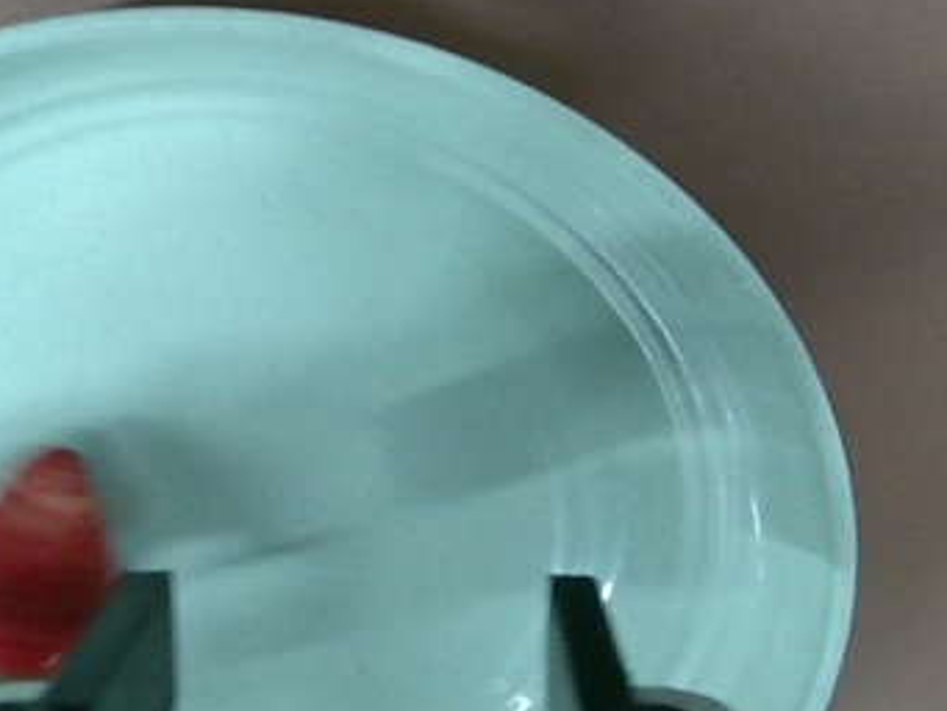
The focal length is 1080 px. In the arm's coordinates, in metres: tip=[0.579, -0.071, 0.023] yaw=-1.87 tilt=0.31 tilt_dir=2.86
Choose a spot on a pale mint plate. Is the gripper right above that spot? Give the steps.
Pale mint plate: pixel (390, 348)
Where the gripper would land: (364, 523)
Gap right in the image ≈ 0.005 m
Gap up in the image ≈ 0.034 m
Image right, in the arm's axes = (cos(yaw), sin(yaw)) = (cos(-1.87), sin(-1.87)) = (-0.295, -0.956)
Image up, in the arm's axes = (-sin(yaw), cos(yaw)) = (0.956, -0.295)
Move = gap right * image right + gap up * image up = 0.005 * (-0.295, -0.956) + 0.034 * (0.956, -0.295) = (0.031, -0.015) m
Target = tip + move = (0.579, -0.071) + (0.031, -0.015) = (0.610, -0.086) m
Distance to move = sqrt(0.031^2 + (-0.015)^2) = 0.034 m
Lined up (within 0.02 m)? 0.034 >= 0.02, so no
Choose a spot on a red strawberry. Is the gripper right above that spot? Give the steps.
Red strawberry: pixel (23, 570)
Where the gripper would land: (364, 523)
Gap right in the image ≈ -0.058 m
Gap up in the image ≈ -0.004 m
Image right, in the arm's axes = (cos(yaw), sin(yaw)) = (cos(-1.87), sin(-1.87)) = (-0.295, -0.956)
Image up, in the arm's axes = (-sin(yaw), cos(yaw)) = (0.956, -0.295)
Move = gap right * image right + gap up * image up = -0.058 * (-0.295, -0.956) + (-0.004) * (0.956, -0.295) = (0.013, 0.057) m
Target = tip + move = (0.579, -0.071) + (0.013, 0.057) = (0.592, -0.014) m
Distance to move = sqrt(0.013^2 + 0.057^2) = 0.058 m
Lined up (within 0.02 m)? 0.058 >= 0.02, so no
